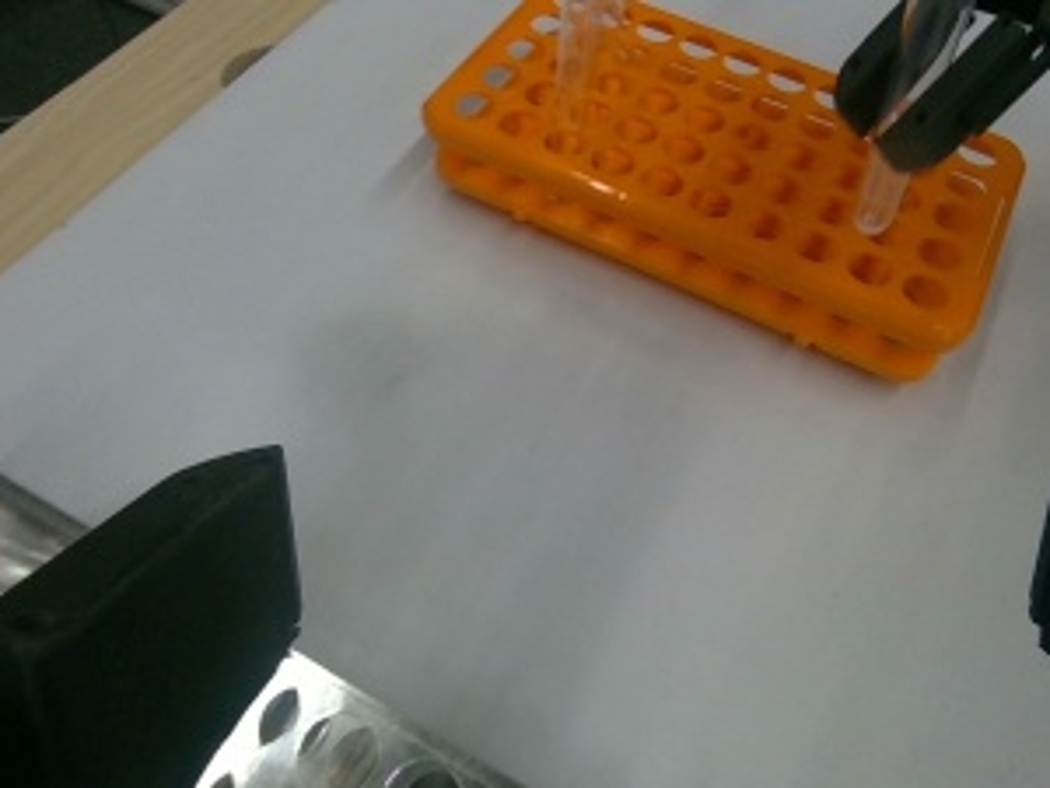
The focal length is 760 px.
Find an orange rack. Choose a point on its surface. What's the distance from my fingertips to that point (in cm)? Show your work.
Where the fingertips would meet: at (664, 464), depth: about 11.2 cm
Orange rack: at (701, 183), depth: about 31.0 cm
Ahead = object depth - fingertip depth = 31.0 - 11.2 = 19.8 cm
Right of the fingertips: about 3.4 cm
Down from the fingertips: about -10.3 cm
Total distance = sqrt(ahead^2 + right^2 + down^2) = sqrt(19.8^2 + 3.4^2 + (-10.3)^2) = 22.6 cm
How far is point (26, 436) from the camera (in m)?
0.291
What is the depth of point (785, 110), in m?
0.338
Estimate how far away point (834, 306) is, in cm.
29.4
